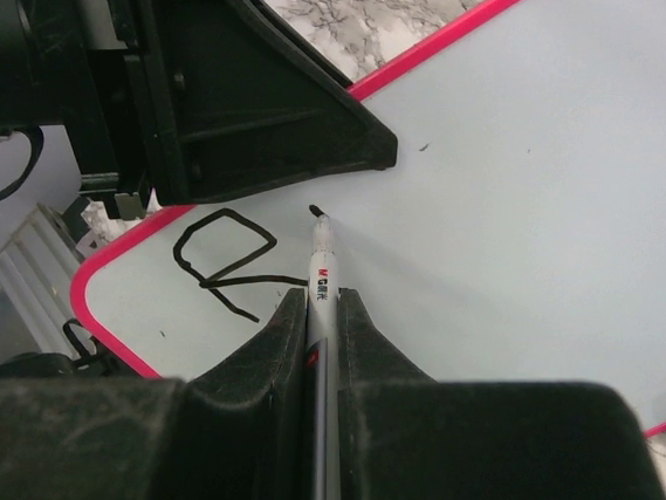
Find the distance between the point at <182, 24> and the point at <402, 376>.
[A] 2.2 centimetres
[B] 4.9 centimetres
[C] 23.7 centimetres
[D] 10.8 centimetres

[D] 10.8 centimetres

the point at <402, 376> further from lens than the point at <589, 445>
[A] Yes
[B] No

[A] Yes

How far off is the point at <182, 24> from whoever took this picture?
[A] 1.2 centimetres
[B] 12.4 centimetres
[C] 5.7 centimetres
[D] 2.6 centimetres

[B] 12.4 centimetres

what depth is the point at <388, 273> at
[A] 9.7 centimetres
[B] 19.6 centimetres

[B] 19.6 centimetres

